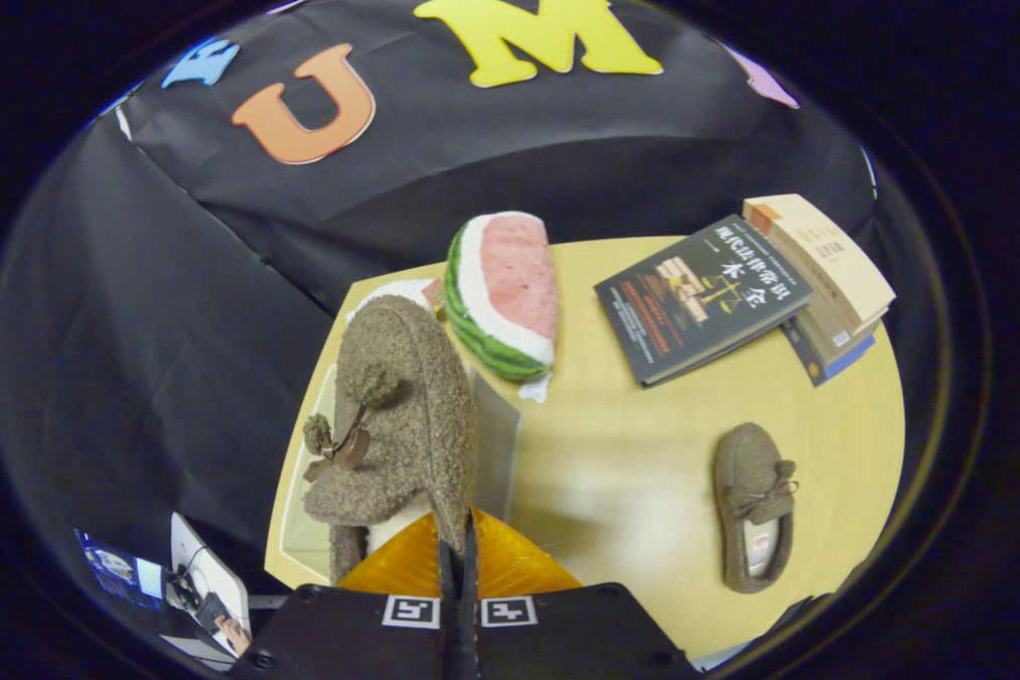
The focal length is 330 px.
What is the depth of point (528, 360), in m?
0.370
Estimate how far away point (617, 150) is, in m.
0.400
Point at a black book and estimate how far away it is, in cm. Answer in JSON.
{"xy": [716, 288], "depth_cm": 29.9}
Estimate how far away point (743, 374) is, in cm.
30.9
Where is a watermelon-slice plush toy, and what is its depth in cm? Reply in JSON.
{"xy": [501, 280], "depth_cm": 37.6}
